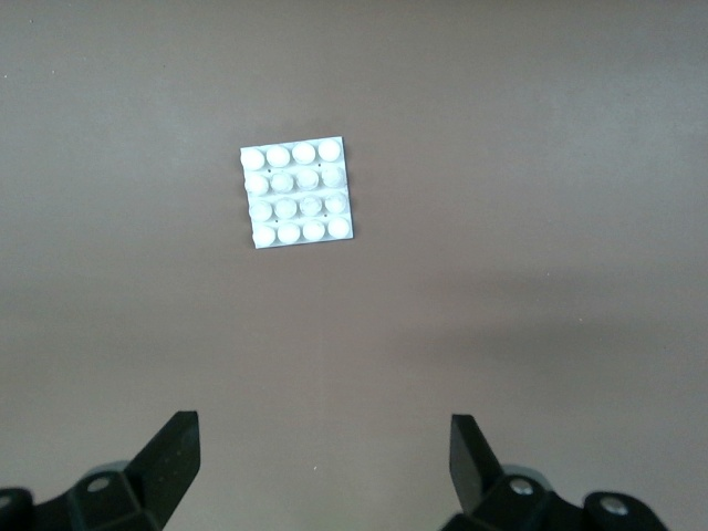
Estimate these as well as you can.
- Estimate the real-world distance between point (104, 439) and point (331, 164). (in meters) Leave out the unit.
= 0.51
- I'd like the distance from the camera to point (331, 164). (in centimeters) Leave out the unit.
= 53
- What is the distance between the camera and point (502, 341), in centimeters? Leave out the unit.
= 58
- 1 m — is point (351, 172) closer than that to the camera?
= yep
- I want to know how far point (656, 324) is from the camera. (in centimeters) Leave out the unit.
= 57
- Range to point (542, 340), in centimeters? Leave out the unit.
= 58
